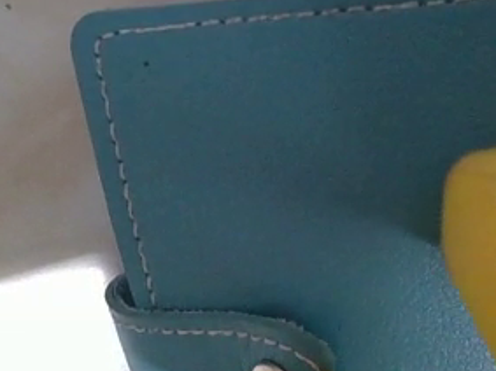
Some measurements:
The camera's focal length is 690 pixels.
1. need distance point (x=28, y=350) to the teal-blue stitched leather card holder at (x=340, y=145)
70 millimetres.
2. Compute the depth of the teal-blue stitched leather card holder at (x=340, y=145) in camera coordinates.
91 millimetres.
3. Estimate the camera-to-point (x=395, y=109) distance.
87 millimetres.
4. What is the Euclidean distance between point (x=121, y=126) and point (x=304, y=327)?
40 millimetres.
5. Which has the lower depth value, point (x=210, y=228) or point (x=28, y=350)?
Point (x=210, y=228).
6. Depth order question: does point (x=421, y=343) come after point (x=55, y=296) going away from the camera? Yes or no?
No.
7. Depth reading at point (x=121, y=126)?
97 millimetres.
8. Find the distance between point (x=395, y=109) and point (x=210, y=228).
32 millimetres.
